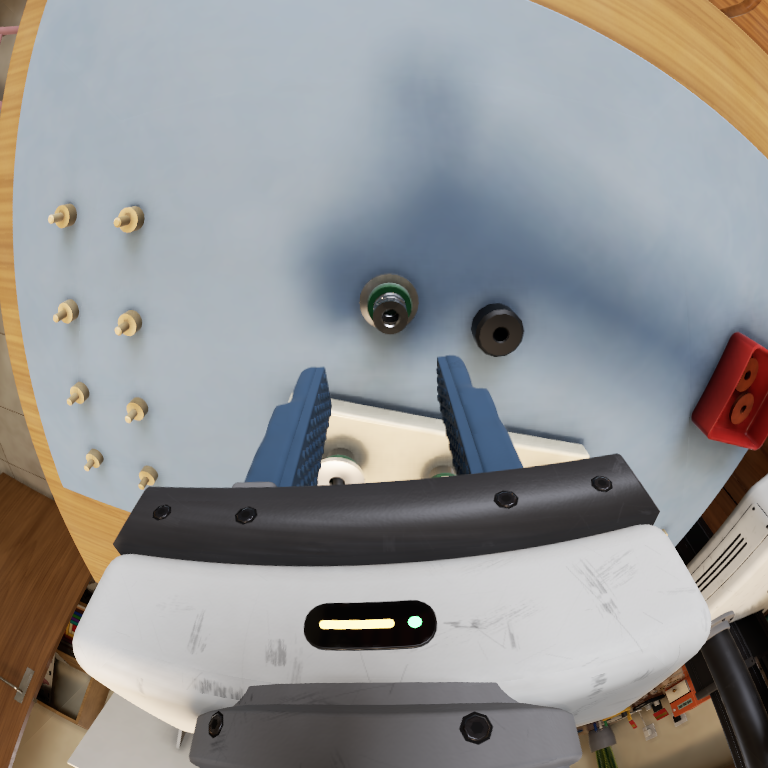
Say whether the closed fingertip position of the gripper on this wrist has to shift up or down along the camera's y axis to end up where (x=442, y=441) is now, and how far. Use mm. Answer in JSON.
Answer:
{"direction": "down", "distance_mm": 38}

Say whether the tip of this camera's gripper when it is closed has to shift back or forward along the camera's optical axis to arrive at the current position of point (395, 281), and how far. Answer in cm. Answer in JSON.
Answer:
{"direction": "forward", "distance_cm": 4.9}

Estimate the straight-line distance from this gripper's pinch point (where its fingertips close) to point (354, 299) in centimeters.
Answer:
7.8

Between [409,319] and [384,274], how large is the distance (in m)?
0.031

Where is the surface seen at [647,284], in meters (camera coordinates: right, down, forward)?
(0.177, -0.067, 0.215)

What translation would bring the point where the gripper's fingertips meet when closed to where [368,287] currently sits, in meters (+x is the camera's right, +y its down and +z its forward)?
(-0.008, -0.054, 0.051)

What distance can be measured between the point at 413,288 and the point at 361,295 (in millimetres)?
30

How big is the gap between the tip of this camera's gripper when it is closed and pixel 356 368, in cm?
8.3

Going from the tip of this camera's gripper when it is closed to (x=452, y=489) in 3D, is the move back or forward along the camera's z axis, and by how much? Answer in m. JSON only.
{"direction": "back", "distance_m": 0.091}

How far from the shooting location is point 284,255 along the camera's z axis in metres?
0.210

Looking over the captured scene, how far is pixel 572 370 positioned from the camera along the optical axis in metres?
0.246

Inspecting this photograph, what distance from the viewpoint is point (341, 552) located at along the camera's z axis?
62mm

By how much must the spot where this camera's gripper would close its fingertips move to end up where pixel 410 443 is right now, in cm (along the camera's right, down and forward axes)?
(1.8, 3.9, 8.4)

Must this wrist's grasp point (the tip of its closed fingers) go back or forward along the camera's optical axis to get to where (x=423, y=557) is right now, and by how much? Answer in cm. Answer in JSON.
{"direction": "back", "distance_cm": 10.3}

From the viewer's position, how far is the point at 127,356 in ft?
0.780

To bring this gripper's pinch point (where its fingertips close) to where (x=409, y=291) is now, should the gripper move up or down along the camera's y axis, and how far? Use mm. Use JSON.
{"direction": "up", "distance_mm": 52}

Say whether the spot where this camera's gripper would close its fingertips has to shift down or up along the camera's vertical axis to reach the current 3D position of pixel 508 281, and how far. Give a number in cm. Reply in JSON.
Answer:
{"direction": "up", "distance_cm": 6.0}

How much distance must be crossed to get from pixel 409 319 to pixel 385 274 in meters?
0.030

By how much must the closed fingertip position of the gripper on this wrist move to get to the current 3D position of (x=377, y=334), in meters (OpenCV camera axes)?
(-0.003, -0.029, 0.070)

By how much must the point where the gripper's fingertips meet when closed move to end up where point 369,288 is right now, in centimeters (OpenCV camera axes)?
(-0.8, -5.3, 5.1)
